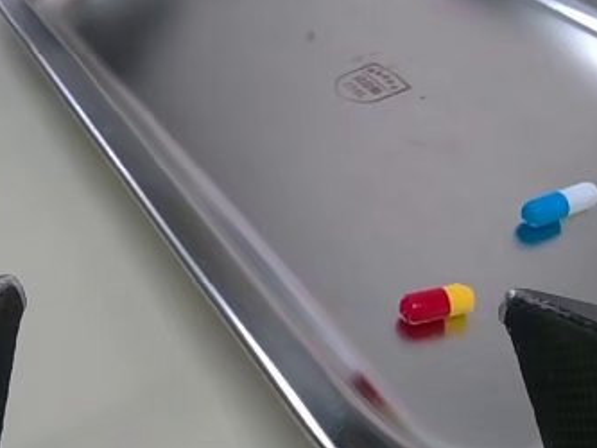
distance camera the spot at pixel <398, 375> ~16.0 centimetres
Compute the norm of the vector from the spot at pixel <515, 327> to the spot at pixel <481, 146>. ~13.2 centimetres
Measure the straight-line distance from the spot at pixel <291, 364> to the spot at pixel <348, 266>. ~5.8 centimetres
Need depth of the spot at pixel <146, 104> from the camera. ~23.6 centimetres
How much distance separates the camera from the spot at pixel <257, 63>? ~26.3 centimetres
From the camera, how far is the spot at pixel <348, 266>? ~18.8 centimetres
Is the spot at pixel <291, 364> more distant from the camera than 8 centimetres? yes
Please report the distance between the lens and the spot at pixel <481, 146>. ~22.8 centimetres
